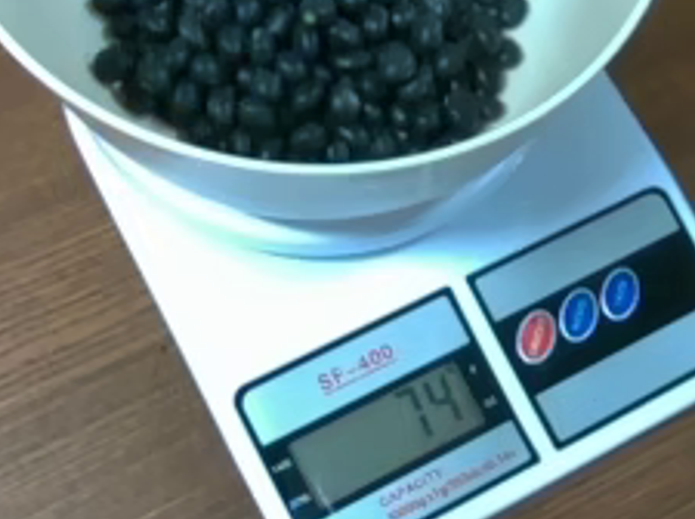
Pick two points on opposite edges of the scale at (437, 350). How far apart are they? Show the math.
Real span ≈ 15.0 cm
Opposite edges: (190, 364), (642, 128)
Span in the image = √((642 - 190)² + (364 - 128)²) = 510 px
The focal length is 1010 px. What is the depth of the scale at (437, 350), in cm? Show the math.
Depth = focal length × real span / span in the image = 1010 × 15.0 / 510 = 29.7 cm
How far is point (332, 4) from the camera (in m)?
0.260
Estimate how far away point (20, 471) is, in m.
0.279
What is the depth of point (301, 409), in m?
0.271
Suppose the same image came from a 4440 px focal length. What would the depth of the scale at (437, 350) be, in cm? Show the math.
Depth = focal length × real span / span in the image = 4440 × 15.0 / 510 = 130.6 cm
